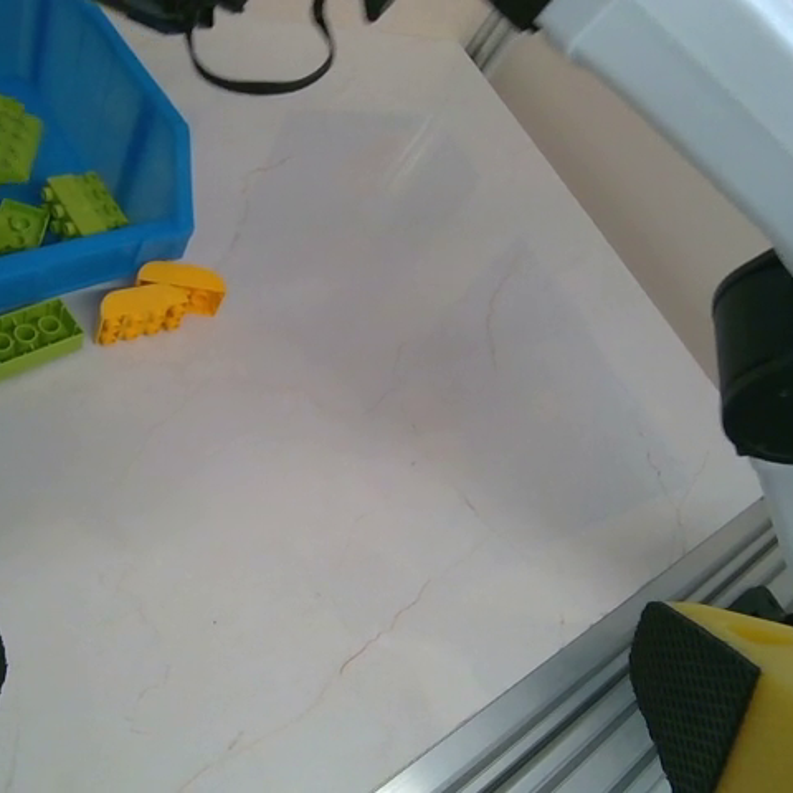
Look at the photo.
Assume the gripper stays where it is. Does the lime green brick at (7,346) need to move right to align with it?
Yes.
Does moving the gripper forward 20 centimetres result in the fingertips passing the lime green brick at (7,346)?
No.
